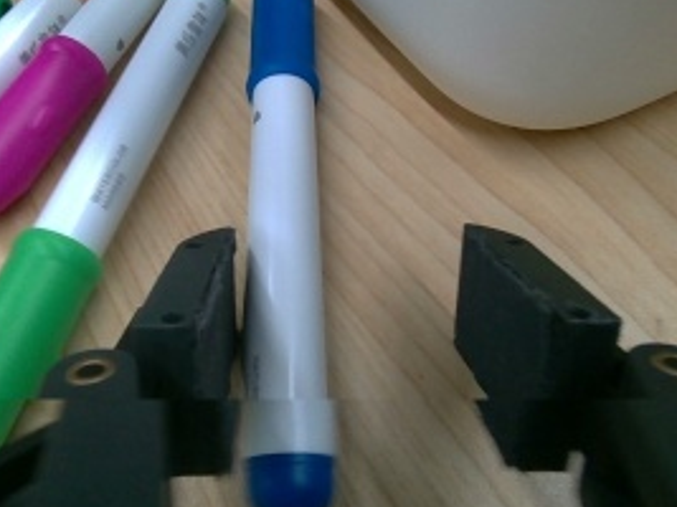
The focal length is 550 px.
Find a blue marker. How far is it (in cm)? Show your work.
Position in the image: (285, 219)
Edges: (247, 243), (320, 243)
Apparent size = 320 - 247 = 73 px
Physical size ~ 1.2 cm
Distance = focal length * physical size / apparent size = 550 * 1.2 / 73 = 9.0 cm
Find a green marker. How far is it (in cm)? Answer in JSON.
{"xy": [95, 219], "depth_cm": 11.0}
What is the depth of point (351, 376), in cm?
10.4
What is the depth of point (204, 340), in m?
0.069
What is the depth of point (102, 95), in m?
0.141
